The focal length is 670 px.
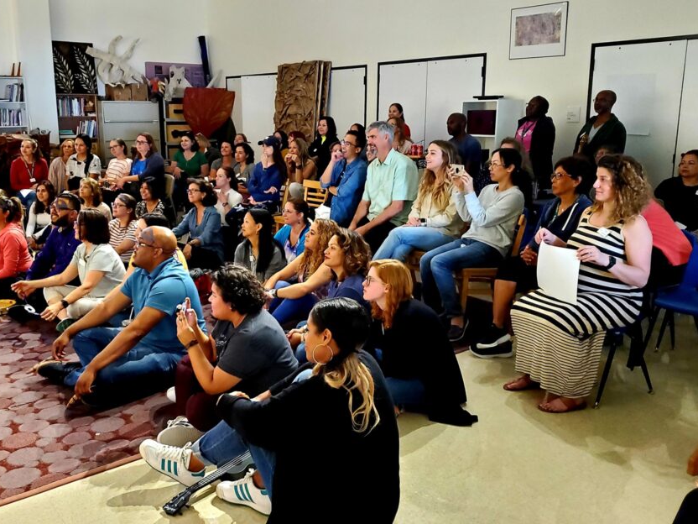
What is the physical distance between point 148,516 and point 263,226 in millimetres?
2598

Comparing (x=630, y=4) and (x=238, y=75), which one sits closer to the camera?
(x=630, y=4)

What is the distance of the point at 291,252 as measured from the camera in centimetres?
498

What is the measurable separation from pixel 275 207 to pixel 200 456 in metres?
4.63

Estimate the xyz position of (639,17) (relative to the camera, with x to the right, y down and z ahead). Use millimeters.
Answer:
(2709, -2282, 6319)

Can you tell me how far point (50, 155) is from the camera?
32.6 feet

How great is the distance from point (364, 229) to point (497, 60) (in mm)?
3219

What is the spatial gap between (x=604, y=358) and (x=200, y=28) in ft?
34.4

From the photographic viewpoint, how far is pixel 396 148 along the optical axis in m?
7.20

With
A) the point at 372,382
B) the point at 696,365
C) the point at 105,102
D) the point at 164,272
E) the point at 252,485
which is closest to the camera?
the point at 372,382

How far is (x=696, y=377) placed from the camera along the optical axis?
13.4 ft

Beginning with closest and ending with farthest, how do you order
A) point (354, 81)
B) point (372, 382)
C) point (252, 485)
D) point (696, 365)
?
point (372, 382) → point (252, 485) → point (696, 365) → point (354, 81)

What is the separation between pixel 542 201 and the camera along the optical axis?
6.49m

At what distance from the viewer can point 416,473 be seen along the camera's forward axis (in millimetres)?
2996

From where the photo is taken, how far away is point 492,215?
15.1 ft

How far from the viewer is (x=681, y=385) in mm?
3969

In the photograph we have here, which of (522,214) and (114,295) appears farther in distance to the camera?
(522,214)

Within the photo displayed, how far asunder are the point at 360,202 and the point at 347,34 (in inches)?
179

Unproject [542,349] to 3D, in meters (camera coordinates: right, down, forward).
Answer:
(1.03, 0.47, 3.60)

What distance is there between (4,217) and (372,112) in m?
5.37

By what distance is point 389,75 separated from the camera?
8862 mm

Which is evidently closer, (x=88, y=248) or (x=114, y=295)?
(x=114, y=295)

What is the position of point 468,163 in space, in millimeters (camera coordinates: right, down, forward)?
(1227, -1014, 6901)
